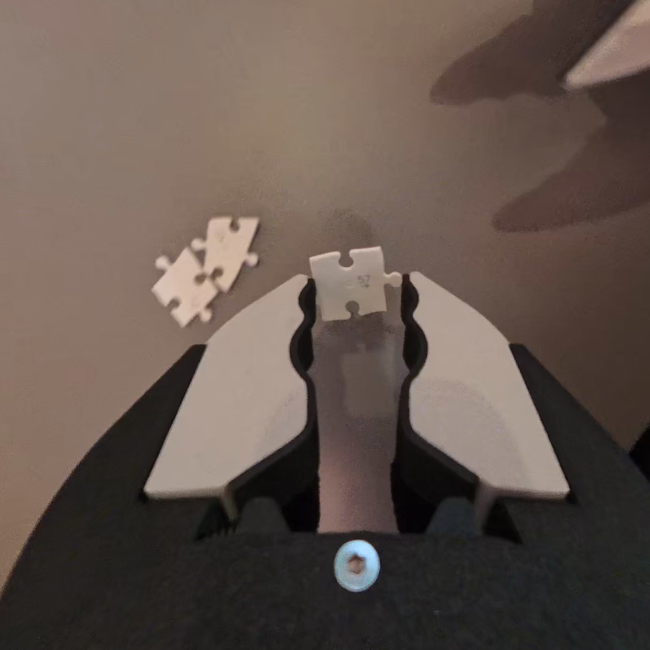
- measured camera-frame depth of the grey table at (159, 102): 19 centimeters.
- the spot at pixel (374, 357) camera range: 21 centimeters.
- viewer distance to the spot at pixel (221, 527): 7 centimeters.
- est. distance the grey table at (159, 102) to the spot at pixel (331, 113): 9 centimeters.
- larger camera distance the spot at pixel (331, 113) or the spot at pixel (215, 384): The spot at pixel (331, 113).
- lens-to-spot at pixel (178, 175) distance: 20 centimeters.
